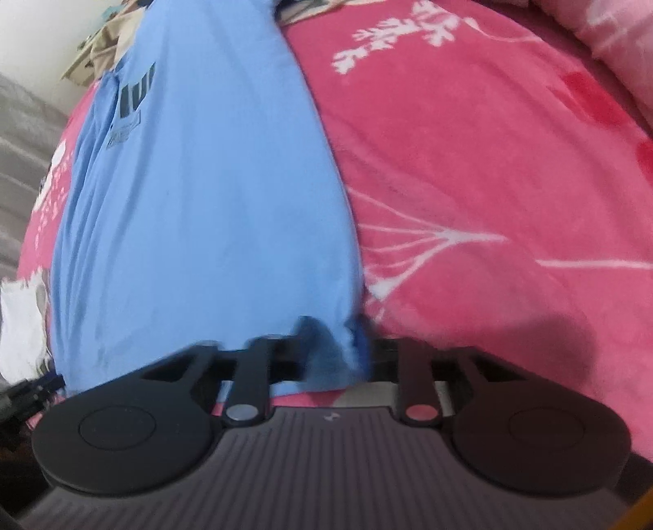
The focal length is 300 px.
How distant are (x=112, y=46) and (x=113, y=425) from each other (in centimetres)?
83.1

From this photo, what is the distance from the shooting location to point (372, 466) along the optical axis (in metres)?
0.040

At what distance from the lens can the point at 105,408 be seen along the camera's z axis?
0.045 meters

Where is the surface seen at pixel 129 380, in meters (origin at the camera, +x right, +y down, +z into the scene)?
(-0.048, 0.030, 0.056)

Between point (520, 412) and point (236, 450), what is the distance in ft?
0.181

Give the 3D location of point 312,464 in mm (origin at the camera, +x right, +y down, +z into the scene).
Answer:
(-3, 33, 40)

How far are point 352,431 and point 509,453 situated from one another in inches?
1.16

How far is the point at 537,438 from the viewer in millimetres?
40

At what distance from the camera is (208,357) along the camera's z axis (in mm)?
75

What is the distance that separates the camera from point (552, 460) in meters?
0.034

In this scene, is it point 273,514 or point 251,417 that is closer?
point 273,514

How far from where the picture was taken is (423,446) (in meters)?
0.043

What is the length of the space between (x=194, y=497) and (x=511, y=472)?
50 millimetres

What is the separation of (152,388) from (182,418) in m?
0.014

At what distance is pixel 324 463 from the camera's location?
0.133ft

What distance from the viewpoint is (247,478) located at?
0.036 m

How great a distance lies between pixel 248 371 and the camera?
71 mm

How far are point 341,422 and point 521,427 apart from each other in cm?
3.6

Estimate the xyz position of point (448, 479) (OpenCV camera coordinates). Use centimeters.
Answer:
(1.8, 3.5, 3.6)
